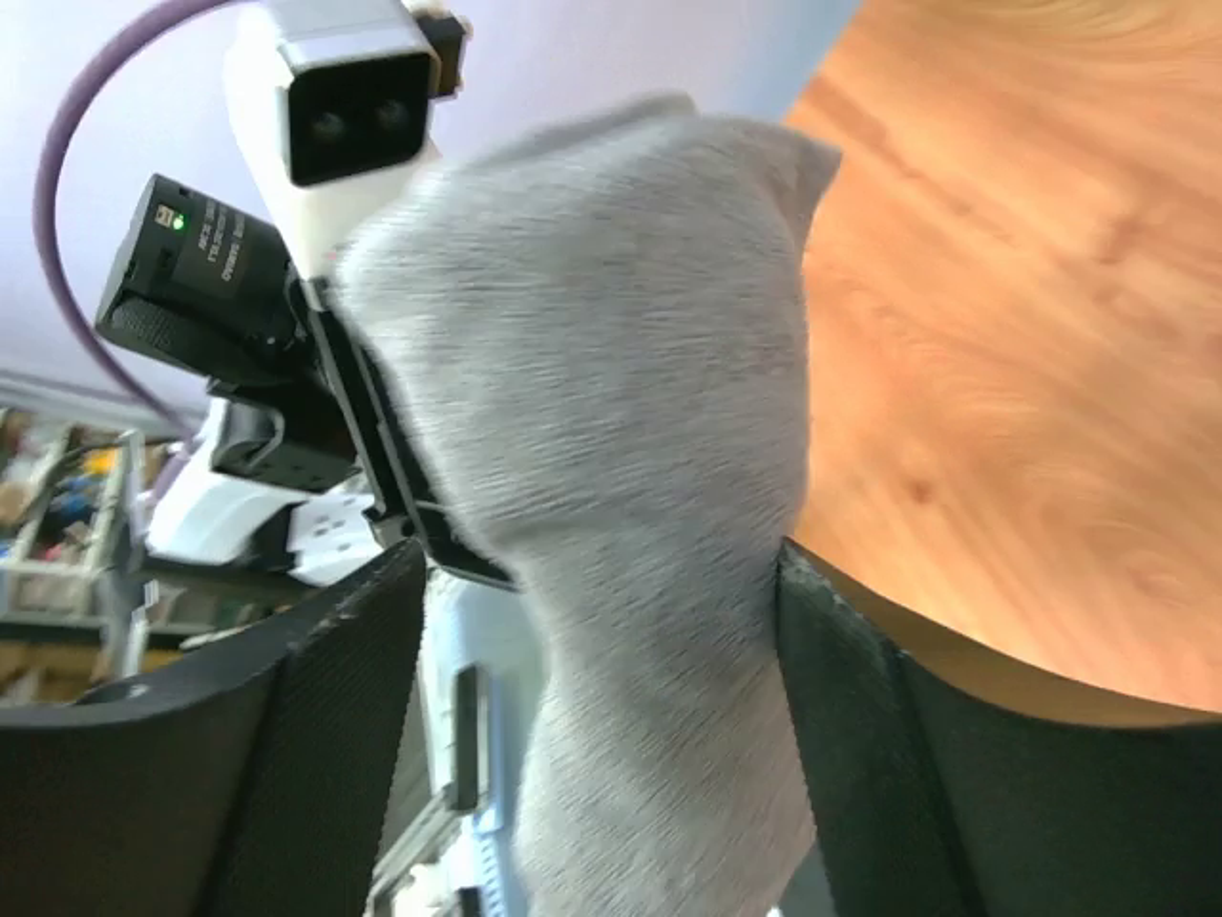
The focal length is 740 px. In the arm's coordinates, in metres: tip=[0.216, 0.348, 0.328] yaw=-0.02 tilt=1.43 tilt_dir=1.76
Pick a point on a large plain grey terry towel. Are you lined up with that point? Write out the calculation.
Large plain grey terry towel: at (579, 304)
Going straight down, the gripper lands at: (597, 556)
Error right in the picture ≈ 0.030 m (measured parallel to the ground, though from here the point appears left of the landing spot)
Error up in the picture ≈ 0.033 m
Picture right, in the arm's axes = (cos(yaw), sin(yaw)) = (cos(-0.02), sin(-0.02)) = (1.000, -0.020)
Picture up, in the arm's axes = (-sin(yaw), cos(yaw)) = (0.020, 1.000)
Move = error right × picture right + error up × picture up = 0.030 × (1.000, -0.020) + 0.033 × (0.020, 1.000) = (0.031, 0.032) m
New position = tip + move = (0.216, 0.348) + (0.031, 0.032) = (0.247, 0.380) m
Length of the move = √(0.031² + 0.032²) = 0.045 m
Lined up (within 0.02 m)? 0.045 ≥ 0.02, so no
